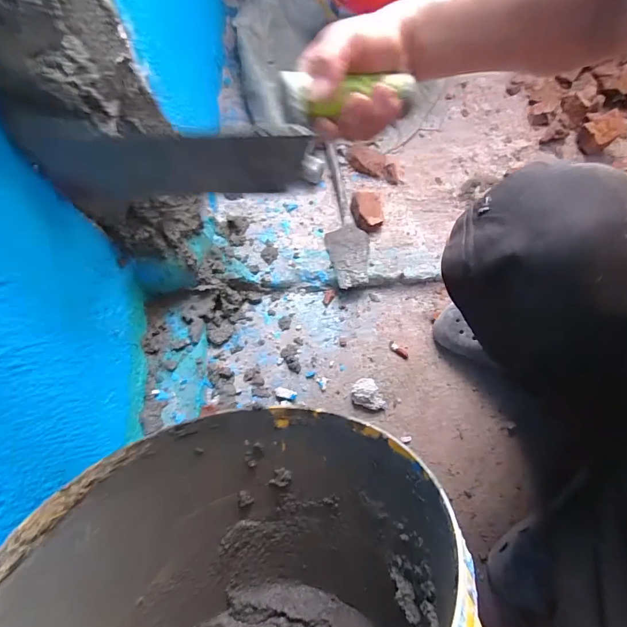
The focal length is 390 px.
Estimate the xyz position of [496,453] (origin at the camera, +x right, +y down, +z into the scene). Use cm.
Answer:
(29.3, 22.5, 57.3)

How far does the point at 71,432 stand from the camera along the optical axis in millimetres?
420

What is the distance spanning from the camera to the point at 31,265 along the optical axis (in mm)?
389

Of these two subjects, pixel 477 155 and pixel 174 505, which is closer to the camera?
pixel 174 505

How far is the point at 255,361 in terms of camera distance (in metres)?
0.650

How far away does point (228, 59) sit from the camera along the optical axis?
0.870 metres

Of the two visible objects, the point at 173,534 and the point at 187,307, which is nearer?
the point at 173,534

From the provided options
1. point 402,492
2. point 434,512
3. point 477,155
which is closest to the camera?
point 434,512

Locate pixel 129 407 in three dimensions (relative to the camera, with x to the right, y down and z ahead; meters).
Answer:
(-0.257, 0.139, 0.559)

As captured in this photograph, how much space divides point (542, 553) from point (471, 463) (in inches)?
5.80

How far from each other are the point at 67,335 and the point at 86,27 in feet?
0.940

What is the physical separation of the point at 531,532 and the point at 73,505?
22.29 inches

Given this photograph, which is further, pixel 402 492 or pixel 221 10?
pixel 221 10

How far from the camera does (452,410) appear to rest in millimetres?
606

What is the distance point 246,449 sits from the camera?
0.414 m

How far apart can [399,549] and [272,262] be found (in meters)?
0.499

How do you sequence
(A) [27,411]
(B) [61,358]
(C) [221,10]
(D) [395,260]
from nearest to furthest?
(A) [27,411] < (B) [61,358] < (D) [395,260] < (C) [221,10]

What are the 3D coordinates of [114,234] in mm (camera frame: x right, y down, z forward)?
(-244, -93, 516)

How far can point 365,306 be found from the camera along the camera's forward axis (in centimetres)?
68.8

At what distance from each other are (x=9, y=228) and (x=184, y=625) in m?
0.451

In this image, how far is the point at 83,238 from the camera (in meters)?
0.470

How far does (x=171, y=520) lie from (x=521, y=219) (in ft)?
1.371

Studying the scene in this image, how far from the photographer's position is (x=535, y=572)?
464 millimetres
